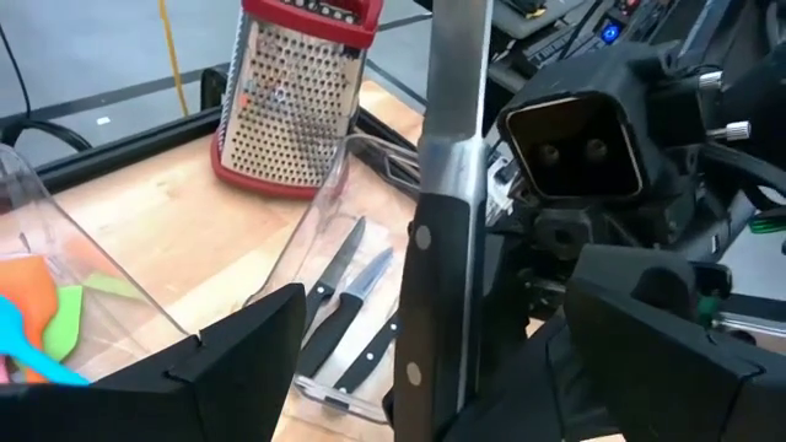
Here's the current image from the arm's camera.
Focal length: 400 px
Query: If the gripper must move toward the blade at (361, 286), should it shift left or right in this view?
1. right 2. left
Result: 2.
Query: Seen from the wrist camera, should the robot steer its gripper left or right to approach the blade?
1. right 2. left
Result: 2.
